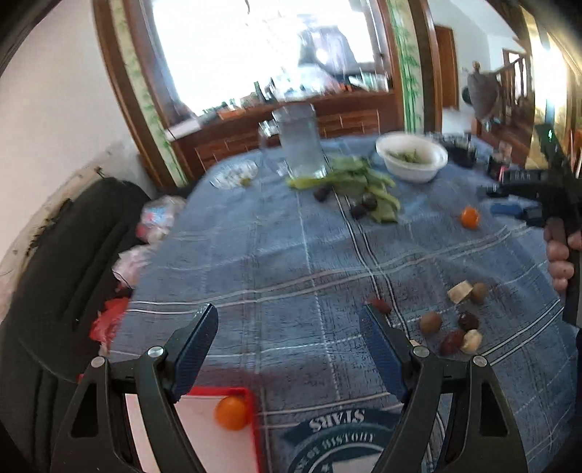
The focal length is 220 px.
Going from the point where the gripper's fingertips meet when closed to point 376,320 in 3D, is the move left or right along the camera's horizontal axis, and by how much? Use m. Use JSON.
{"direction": "right", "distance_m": 0.039}

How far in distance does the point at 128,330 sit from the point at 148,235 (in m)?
0.70

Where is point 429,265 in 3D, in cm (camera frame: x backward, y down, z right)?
(-23.1, 2.3, 16.9)

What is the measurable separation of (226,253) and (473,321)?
0.34m

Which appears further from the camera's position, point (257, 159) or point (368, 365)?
point (257, 159)

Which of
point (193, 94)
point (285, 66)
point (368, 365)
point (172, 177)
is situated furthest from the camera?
point (172, 177)

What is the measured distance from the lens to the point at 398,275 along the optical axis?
0.780 ft

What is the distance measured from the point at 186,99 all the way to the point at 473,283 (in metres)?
1.50

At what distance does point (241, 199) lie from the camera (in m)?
0.44

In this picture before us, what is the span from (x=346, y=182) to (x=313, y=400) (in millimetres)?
342

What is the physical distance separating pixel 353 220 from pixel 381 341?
0.27 m

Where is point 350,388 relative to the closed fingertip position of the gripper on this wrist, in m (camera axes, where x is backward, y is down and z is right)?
(-0.036, 0.093, 0.055)

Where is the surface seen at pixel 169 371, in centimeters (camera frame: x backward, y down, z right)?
(-6.1, 4.4, -4.1)

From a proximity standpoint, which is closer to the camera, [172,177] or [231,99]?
[231,99]

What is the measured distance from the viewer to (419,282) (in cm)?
22.5

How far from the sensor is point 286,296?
0.855ft

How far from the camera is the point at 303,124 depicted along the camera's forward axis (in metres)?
0.37

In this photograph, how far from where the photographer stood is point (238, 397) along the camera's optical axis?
6.36 inches

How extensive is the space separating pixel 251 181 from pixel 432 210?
1.245ft

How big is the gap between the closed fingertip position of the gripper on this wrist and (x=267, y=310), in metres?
0.13

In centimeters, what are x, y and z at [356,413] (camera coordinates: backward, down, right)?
(-15.0, 14.7, 6.0)

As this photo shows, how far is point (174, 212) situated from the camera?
858 millimetres

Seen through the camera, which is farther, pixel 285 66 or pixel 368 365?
pixel 285 66

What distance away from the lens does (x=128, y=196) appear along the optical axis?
943mm

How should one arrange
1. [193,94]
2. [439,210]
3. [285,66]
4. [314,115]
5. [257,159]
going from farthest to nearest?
1. [193,94]
2. [285,66]
3. [257,159]
4. [314,115]
5. [439,210]

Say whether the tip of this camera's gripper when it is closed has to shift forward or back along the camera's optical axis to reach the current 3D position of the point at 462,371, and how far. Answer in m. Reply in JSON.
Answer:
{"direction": "back", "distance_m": 0.076}

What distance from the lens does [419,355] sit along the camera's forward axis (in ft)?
0.21
